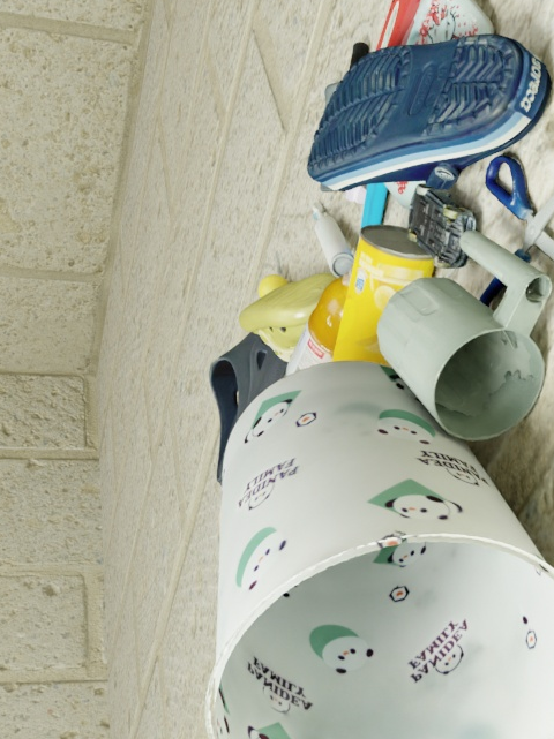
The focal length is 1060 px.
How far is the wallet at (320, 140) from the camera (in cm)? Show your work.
Opposite edges: (327, 85), (332, 190)
True size ≈ 11.5 cm
Size in the image = √((332 - 327)² + (190 - 85)²) = 105 px
Depth = focal length · true size / size in the image = 1060 · 11.5 / 105 = 116.1 cm
